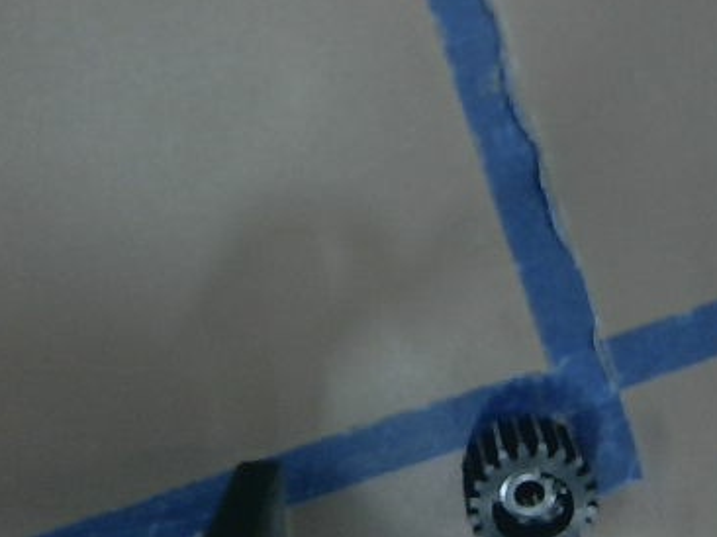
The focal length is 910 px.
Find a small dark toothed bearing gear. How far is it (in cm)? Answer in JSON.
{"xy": [529, 481], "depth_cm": 15.1}
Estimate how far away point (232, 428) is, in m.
0.15
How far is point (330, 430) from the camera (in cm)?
15.4
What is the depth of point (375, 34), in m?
0.14
